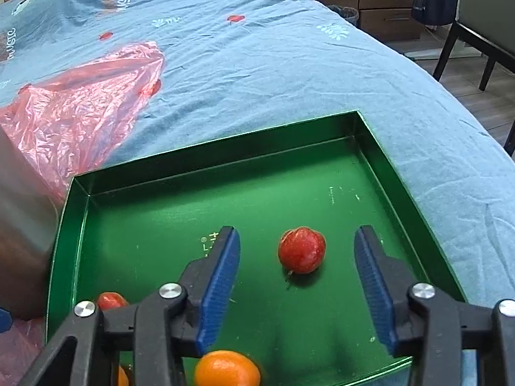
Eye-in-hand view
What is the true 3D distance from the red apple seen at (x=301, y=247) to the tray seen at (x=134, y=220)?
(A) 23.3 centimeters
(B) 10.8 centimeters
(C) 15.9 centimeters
C

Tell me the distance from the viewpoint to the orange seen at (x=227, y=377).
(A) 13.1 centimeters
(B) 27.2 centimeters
A

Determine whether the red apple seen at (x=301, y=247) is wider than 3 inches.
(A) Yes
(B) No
B

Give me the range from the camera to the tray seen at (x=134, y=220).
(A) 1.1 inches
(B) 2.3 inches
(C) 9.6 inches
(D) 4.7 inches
C

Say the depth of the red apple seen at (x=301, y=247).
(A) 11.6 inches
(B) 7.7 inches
B

